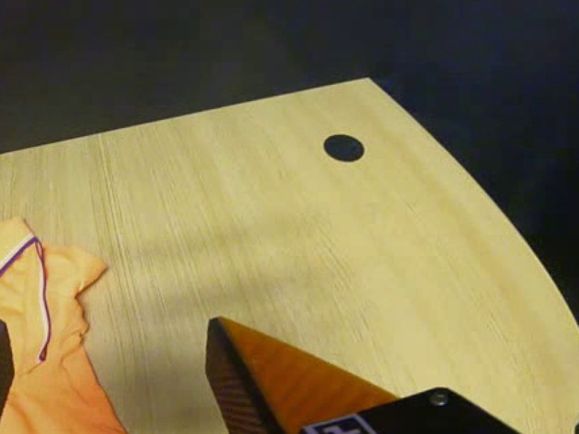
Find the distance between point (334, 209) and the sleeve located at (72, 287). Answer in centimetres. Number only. 29.3
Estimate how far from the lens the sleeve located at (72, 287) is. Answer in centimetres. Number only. 37.2
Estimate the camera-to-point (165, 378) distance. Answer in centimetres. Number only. 33.4
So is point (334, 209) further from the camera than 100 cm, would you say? no
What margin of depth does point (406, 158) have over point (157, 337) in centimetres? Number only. 20.6
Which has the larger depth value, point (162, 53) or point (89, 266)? point (162, 53)
